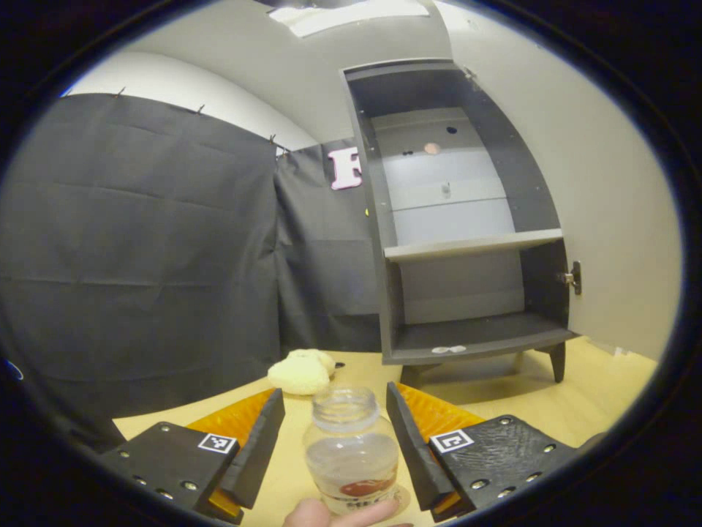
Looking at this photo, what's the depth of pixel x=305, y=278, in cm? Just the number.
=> 121.2
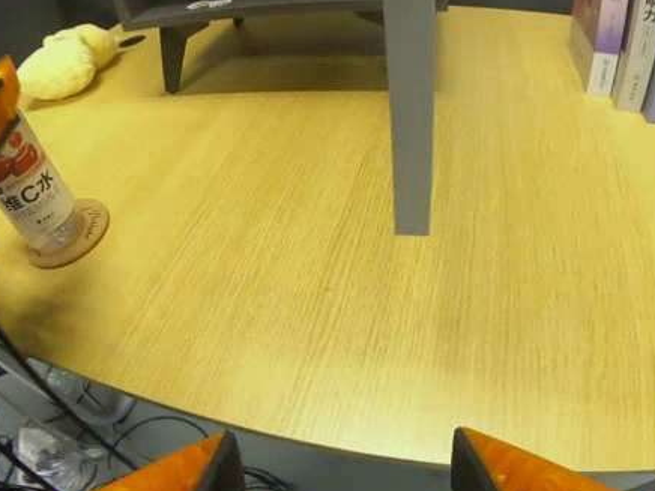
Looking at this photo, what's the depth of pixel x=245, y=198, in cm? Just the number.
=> 40.3
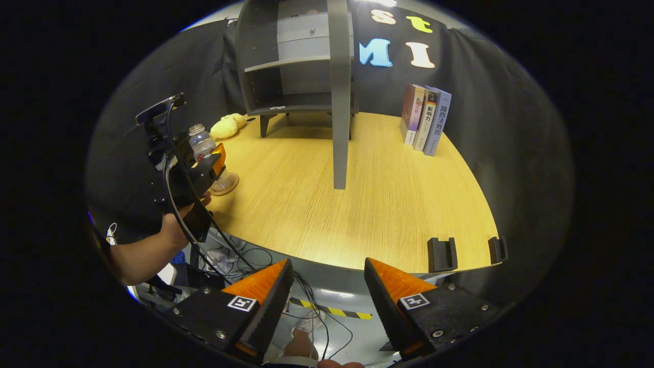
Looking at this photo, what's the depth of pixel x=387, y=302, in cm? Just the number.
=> 7.0
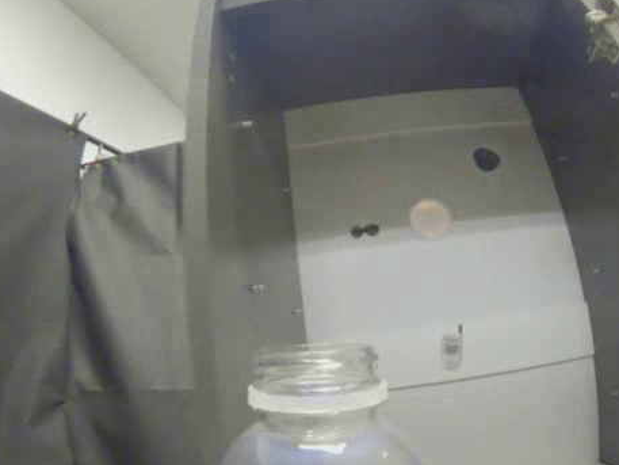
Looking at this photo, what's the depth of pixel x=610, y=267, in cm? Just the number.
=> 42.3
